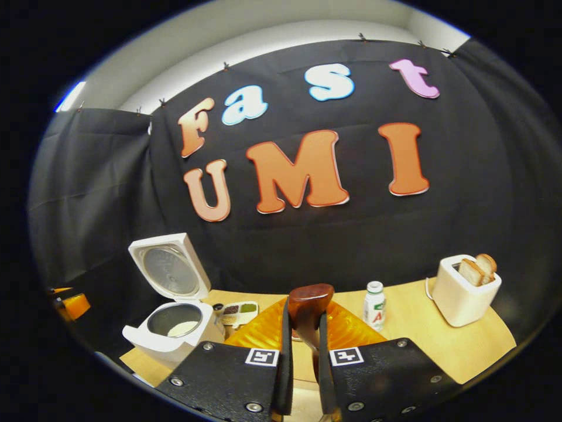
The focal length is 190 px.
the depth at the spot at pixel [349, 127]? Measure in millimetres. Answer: About 600 mm
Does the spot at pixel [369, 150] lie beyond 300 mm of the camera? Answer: Yes
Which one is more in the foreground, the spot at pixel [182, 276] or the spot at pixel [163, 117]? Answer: The spot at pixel [182, 276]
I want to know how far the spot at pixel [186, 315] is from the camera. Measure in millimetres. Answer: About 458 mm
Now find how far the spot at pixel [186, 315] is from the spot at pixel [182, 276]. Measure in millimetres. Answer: About 174 mm
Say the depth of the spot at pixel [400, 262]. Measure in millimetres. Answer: About 618 mm
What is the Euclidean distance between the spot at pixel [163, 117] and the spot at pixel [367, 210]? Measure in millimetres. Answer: About 1370 mm
